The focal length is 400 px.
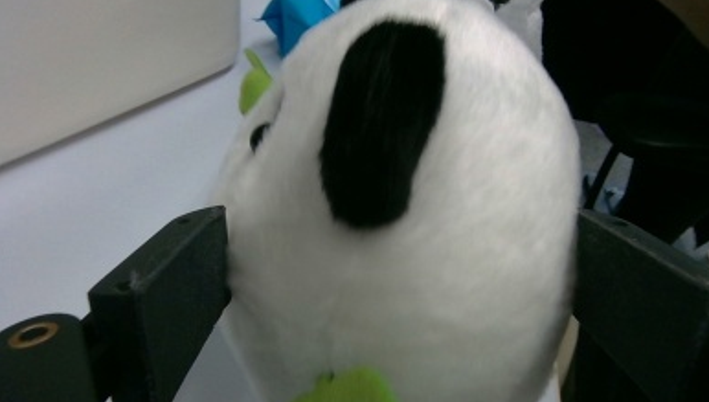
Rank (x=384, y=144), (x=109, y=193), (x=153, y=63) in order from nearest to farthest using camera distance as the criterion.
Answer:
1. (x=384, y=144)
2. (x=109, y=193)
3. (x=153, y=63)

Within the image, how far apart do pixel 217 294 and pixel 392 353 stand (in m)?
0.042

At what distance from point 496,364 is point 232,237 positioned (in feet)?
0.220

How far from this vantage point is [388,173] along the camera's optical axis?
79 mm

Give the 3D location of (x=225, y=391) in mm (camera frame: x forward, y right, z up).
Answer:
(184, -60, -88)

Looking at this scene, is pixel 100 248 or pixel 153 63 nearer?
pixel 100 248

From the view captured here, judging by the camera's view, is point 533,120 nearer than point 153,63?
Yes

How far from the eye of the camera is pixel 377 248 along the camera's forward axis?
8.2cm

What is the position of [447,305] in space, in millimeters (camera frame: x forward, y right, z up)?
(80, 19, -21)

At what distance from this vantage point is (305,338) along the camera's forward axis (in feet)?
0.292

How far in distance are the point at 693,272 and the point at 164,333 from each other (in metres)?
0.090

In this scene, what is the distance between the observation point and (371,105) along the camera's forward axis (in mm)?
85

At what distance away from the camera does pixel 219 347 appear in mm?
197

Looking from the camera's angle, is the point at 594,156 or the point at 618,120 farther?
the point at 594,156

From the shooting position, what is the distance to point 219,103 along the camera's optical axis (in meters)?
0.325

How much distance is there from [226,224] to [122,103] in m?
0.241

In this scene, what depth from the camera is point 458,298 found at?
0.080 metres

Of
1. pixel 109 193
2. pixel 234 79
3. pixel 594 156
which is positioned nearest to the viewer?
pixel 109 193

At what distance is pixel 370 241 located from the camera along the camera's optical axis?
0.082 metres

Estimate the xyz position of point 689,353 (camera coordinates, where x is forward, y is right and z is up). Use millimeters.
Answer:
(63, 54, -24)

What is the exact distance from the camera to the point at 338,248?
0.085m

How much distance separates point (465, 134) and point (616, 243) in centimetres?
3.7
